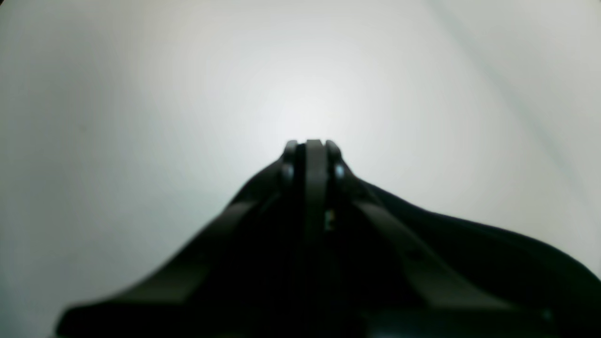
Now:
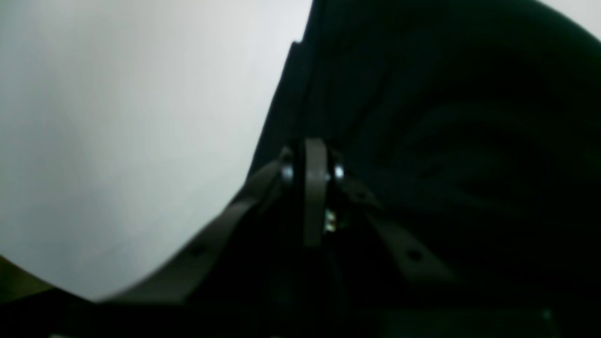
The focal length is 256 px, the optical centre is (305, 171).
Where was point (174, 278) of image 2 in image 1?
on the gripper
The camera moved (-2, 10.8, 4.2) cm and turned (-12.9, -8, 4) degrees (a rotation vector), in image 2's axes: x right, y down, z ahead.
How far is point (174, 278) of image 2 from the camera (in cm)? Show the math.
Same point in image 1: it moves with the camera, so can't triangulate
Depth ≈ 5.4 cm
